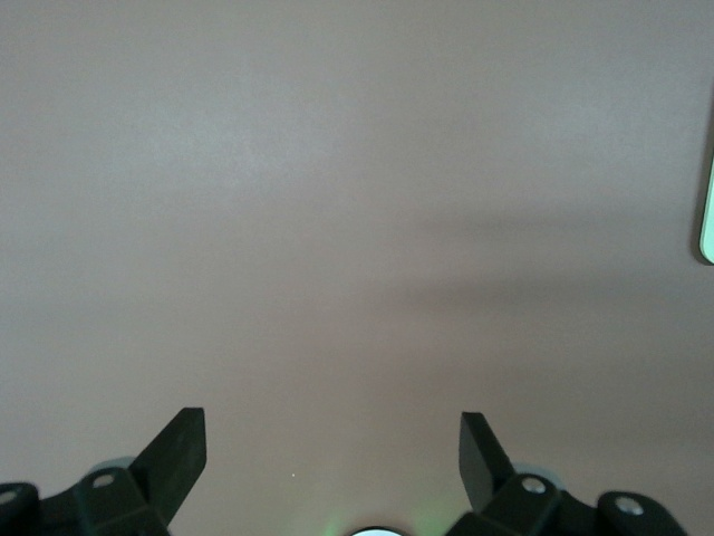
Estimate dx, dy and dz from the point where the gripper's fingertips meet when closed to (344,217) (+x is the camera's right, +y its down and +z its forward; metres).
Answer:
(-0.012, -0.137, 0.419)

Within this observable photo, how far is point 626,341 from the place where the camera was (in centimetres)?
60.9

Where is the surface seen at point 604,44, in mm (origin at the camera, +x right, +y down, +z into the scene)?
(302, -284, 532)

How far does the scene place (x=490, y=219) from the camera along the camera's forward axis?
1.899ft

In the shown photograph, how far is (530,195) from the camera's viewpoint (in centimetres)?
57.2

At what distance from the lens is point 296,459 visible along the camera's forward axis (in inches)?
26.02

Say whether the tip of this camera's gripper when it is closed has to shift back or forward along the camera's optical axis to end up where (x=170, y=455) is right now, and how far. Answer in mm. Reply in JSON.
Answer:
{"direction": "back", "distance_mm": 41}

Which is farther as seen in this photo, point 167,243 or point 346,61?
point 167,243

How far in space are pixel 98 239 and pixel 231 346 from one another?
9.30 inches

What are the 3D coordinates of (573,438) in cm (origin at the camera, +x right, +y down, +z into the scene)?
(31.9, 24.7, 64.1)

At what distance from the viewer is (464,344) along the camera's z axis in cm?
61.5

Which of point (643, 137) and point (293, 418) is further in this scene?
point (293, 418)

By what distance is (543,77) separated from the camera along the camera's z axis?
21.30 inches

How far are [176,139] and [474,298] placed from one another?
455mm

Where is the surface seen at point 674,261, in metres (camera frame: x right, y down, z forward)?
(0.428, -0.015, 0.585)

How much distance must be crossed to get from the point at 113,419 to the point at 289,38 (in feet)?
1.98

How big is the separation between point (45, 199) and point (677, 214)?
85.6cm

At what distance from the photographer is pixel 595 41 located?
53.1cm

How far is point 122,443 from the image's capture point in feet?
2.17

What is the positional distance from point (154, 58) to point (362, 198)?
318mm

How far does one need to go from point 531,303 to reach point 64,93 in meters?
0.68

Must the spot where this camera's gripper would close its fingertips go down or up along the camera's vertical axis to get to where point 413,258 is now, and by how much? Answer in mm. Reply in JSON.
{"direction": "up", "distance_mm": 82}

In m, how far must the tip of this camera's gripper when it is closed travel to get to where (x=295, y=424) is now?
0.52

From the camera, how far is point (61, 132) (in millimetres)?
568

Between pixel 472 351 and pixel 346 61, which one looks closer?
pixel 346 61
